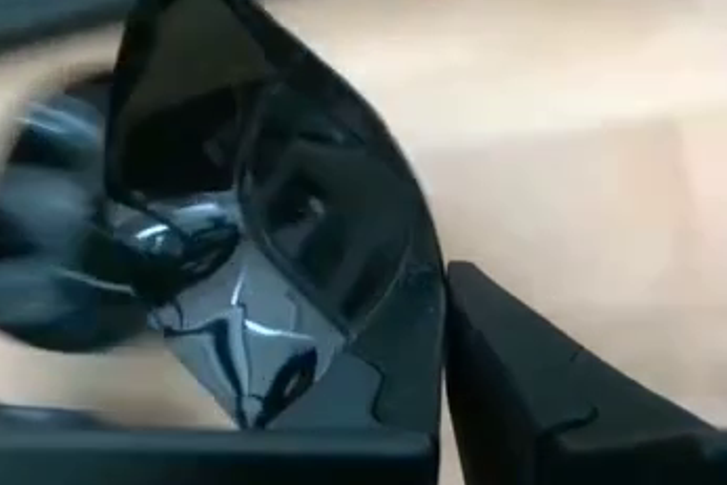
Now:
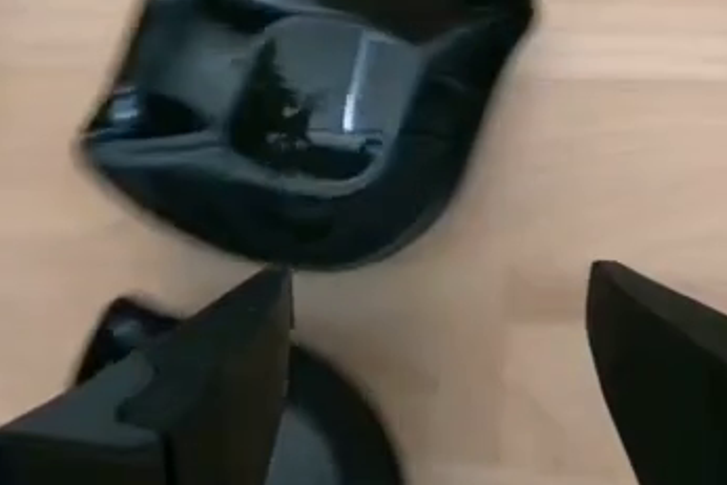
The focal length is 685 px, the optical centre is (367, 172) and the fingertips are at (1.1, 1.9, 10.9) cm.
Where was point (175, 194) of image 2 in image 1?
[19, 310]
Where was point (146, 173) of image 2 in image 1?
out of view
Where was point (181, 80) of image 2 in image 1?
[20, 218]
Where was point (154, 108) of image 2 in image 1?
out of view
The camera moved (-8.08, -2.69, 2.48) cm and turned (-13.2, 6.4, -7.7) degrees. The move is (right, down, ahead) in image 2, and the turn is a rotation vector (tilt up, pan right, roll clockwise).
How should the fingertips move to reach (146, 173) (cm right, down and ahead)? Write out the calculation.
Same point in image 1: out of view, so can't triangulate
Depth ~ 15.3 cm
Right of the camera = (x - centre x) * depth / focal length = (146 - 367) * 15.3 / 685 = -4.9 cm
Down from the camera = (y - centre y) * depth / focal length = (173 - 172) * 15.3 / 685 = 0.0 cm
Offset = (right, down, depth) - fingertips = (-4.9, 0.0, 15.3) - (1.1, 1.9, 10.9) = (-6.0, -1.9, 4.4) cm
Between the fingers? no
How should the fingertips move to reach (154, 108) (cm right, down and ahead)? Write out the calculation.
Same point in image 1: out of view, so can't triangulate
Depth ~ 15.5 cm
Right of the camera = (x - centre x) * depth / focal length = (154 - 367) * 15.5 / 685 = -4.8 cm
Down from the camera = (y - centre y) * depth / focal length = (108 - 172) * 15.5 / 685 = -1.4 cm
Offset = (right, down, depth) - fingertips = (-4.8, -1.4, 15.5) - (1.1, 1.9, 10.9) = (-5.9, -3.3, 4.6) cm
Between the fingers? no
